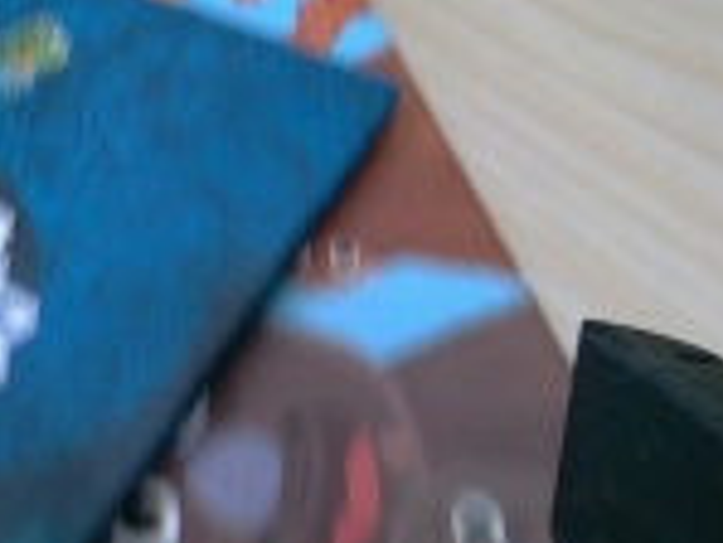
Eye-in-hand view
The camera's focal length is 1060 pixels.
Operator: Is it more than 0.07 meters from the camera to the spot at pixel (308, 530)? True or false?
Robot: True.
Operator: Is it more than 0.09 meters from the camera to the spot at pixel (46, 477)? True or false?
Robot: True.
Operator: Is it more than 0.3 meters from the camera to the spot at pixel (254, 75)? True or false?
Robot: False.
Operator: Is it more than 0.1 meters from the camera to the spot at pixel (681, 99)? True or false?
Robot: True.
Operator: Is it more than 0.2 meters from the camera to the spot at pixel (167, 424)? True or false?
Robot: False.
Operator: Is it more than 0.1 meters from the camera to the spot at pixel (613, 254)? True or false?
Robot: True.
